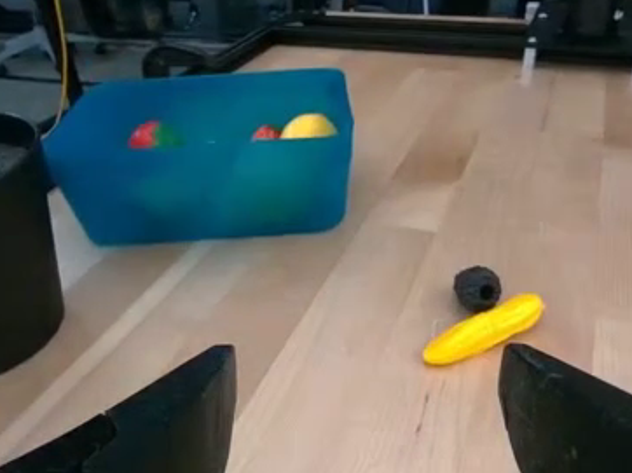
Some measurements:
- Leave the rightmost of the two items and take the other. Which one gets taken, the small yellow fruit located at (309, 121) or the small dark ball located at (477, 287)?
- the small yellow fruit
- Sweeping your gaze from the left side of the picture, which of the small dark ball located at (477, 287) or the small yellow fruit located at (309, 121) would you notice later?
- the small dark ball
